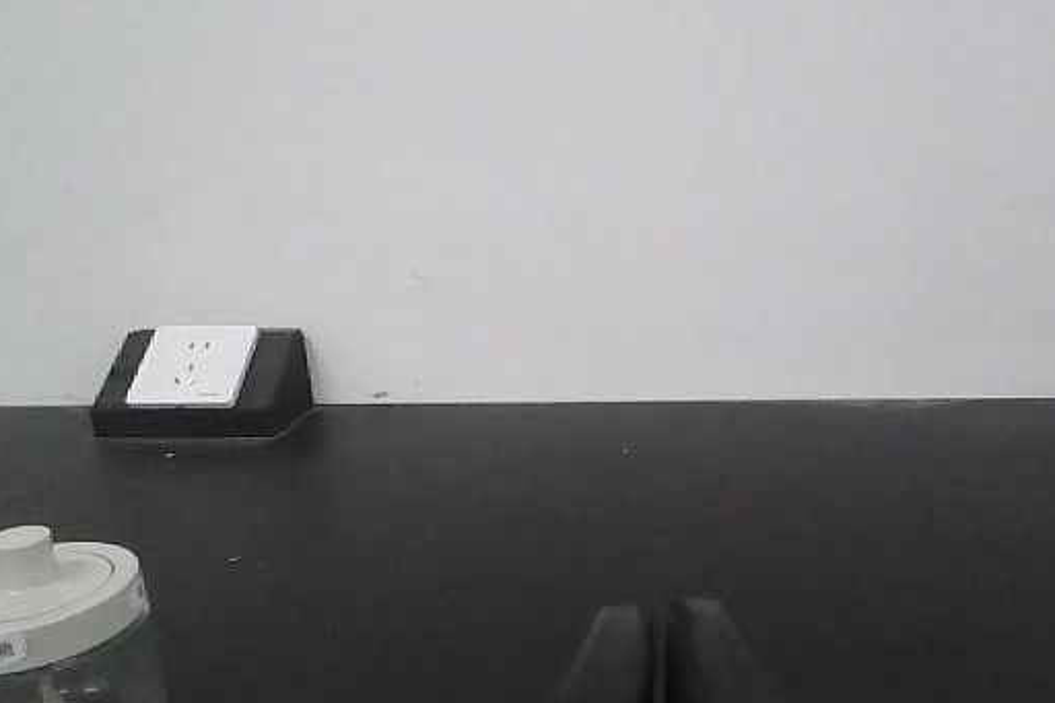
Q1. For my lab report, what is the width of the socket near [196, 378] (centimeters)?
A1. Around 9 centimeters, I'd say.

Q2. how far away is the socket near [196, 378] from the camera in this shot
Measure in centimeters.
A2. Looks like 83 centimeters.

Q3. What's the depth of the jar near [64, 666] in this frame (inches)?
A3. Roughly 15 inches.

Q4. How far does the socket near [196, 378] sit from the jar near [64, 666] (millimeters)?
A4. That's roughly 488 millimeters.

